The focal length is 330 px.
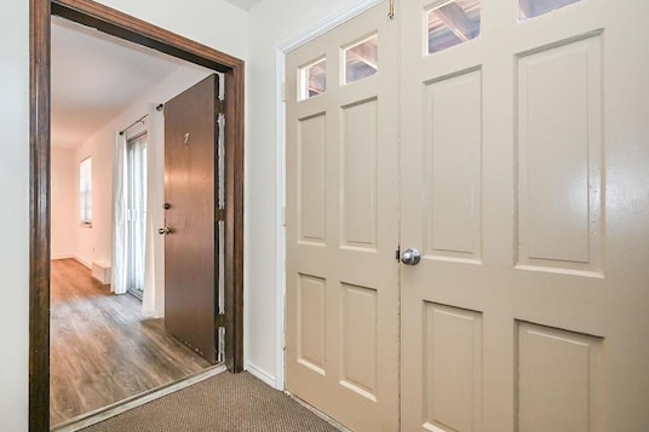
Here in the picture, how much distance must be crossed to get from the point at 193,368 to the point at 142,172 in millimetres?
3262

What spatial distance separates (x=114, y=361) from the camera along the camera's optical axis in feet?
8.37

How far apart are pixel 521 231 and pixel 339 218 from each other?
2.74 feet

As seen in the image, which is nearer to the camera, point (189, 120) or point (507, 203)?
point (507, 203)

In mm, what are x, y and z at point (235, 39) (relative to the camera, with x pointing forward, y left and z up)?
(2262, 612, 1220)

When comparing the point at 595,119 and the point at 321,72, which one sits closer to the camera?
the point at 595,119

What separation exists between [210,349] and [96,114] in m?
4.31

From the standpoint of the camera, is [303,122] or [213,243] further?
[213,243]

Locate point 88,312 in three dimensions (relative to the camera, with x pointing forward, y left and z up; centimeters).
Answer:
(373, 259, -106)

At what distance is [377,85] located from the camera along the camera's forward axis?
153cm

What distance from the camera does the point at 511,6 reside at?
114 cm

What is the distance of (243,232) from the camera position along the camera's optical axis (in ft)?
7.62

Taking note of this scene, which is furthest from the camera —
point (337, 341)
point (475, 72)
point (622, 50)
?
point (337, 341)

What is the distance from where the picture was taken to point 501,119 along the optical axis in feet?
3.83

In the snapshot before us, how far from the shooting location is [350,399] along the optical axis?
5.56ft

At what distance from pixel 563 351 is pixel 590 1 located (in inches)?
43.1

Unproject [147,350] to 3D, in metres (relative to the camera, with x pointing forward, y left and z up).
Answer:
(2.75, 1.43, -1.08)

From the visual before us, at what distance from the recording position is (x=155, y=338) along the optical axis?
9.88 feet

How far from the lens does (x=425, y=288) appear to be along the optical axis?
1396 millimetres

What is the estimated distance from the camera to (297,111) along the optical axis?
6.35 ft

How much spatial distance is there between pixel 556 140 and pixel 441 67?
1.69 ft

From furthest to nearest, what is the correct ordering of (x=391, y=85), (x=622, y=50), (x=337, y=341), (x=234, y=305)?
(x=234, y=305), (x=337, y=341), (x=391, y=85), (x=622, y=50)

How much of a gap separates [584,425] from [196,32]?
2.63 meters
